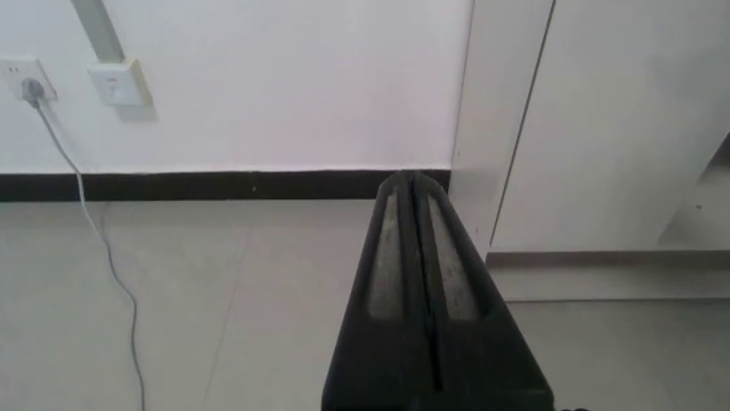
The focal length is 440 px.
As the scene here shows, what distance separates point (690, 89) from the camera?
0.50 metres

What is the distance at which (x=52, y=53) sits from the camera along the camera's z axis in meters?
0.75

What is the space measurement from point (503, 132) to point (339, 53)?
348mm

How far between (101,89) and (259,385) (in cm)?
58.0

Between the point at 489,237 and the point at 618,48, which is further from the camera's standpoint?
the point at 489,237

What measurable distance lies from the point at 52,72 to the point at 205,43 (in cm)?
28.4

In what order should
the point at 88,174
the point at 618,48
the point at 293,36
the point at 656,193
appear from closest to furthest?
the point at 618,48, the point at 656,193, the point at 293,36, the point at 88,174

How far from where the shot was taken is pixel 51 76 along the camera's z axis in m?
0.78

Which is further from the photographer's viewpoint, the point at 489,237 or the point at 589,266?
the point at 589,266

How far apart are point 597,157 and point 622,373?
39.8cm

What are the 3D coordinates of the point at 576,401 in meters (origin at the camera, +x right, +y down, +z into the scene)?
(0.339, 0.314, 0.682)

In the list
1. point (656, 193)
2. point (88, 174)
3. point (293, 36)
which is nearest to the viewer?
point (656, 193)

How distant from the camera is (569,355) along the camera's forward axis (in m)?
0.74

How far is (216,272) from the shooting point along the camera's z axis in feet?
2.77

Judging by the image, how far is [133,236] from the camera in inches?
35.49

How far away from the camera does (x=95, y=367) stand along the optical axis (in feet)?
2.36

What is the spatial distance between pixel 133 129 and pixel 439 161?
0.62 metres

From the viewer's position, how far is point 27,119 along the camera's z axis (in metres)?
0.83

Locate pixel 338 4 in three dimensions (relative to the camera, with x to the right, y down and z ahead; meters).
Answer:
(-0.044, -0.331, 0.711)

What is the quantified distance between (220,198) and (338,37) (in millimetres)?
443

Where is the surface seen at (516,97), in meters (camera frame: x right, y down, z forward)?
(0.179, -0.128, 0.508)

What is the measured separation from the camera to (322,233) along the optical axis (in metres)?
0.91

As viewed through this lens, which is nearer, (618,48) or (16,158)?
(618,48)
